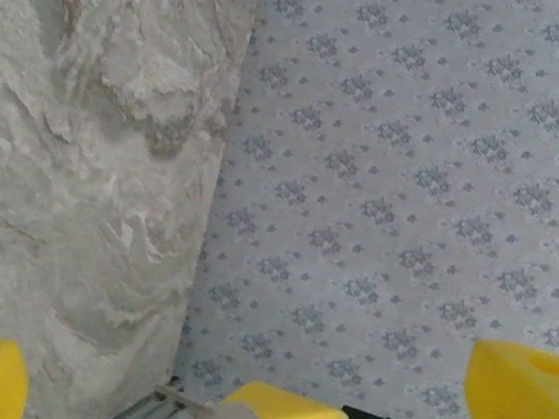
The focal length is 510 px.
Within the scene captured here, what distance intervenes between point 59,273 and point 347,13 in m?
0.587

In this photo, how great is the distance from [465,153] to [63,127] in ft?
1.842

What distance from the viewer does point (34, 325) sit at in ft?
1.227

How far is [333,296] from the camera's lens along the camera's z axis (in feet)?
2.445

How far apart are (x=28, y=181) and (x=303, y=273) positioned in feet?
1.589

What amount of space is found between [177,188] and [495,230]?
17.16 inches

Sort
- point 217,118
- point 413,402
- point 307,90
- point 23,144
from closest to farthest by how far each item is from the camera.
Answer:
point 23,144, point 217,118, point 413,402, point 307,90

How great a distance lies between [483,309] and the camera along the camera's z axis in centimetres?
71.1

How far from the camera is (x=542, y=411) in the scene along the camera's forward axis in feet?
0.247

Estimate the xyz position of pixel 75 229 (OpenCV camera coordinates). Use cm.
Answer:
(-16.5, 1.6, 39.7)

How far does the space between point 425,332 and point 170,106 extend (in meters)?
0.466

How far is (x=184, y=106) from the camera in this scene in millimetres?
551

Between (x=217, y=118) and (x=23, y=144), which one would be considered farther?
(x=217, y=118)

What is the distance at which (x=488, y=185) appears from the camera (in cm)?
72.0

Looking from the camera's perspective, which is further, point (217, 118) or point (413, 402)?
point (413, 402)

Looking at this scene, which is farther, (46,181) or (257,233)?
(257,233)

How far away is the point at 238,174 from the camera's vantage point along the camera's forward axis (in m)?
0.781

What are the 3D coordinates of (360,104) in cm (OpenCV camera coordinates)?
(12.0, -15.7, 75.7)

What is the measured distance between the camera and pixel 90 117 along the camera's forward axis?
384mm

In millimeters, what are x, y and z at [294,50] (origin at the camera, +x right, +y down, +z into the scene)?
(24, -248, 779)

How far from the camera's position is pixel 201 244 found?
705mm

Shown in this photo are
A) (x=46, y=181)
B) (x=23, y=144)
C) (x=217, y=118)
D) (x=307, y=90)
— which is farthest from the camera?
(x=307, y=90)

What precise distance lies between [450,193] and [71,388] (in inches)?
21.34
